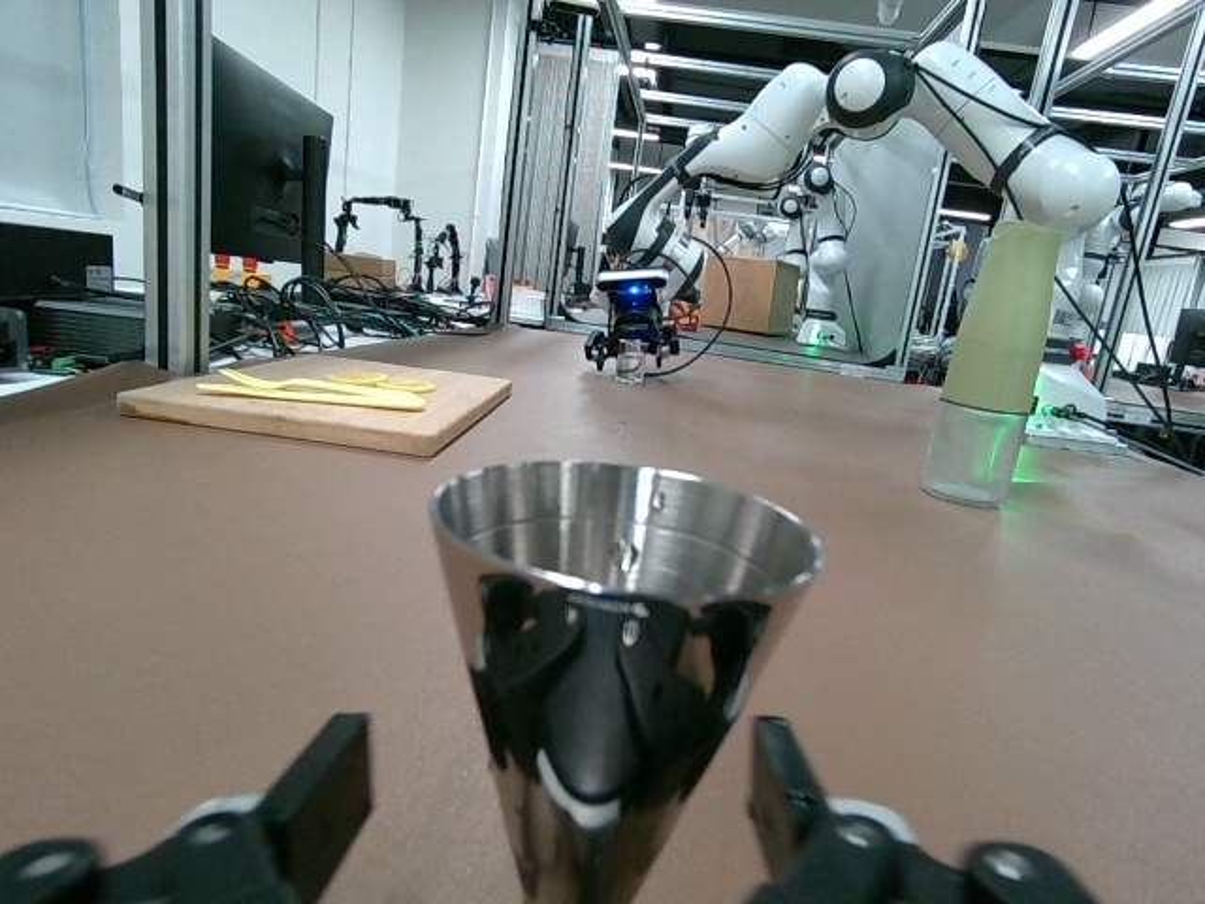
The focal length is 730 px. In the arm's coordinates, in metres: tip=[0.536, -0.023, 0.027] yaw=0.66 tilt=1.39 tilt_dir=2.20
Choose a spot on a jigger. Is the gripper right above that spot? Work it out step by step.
Jigger: at (622, 660)
Spot straight below the gripper: (546, 889)
Gap right in the picture: about 0.003 m
Gap up in the picture: about -0.081 m, after correcting for the viewing angle (in raw pixels, the point is above the landing spot)
Picture right, in the arm's axes = (cos(yaw), sin(yaw)) = (cos(0.66), sin(0.66)) = (0.790, 0.613)
Picture up, in the arm's axes = (-sin(yaw), cos(yaw)) = (-0.613, 0.790)
Move = gap right * picture right + gap up * picture up = 0.003 * (0.790, 0.613) + (-0.081) * (-0.613, 0.790) = (0.052, -0.062) m
New position = tip + move = (0.536, -0.023) + (0.052, -0.062) = (0.588, -0.085) m
Length of the move = sqrt(0.052^2 + (-0.062)^2) = 0.081 m
Lined up (within 0.02 m)? 0.081 >= 0.02, so no
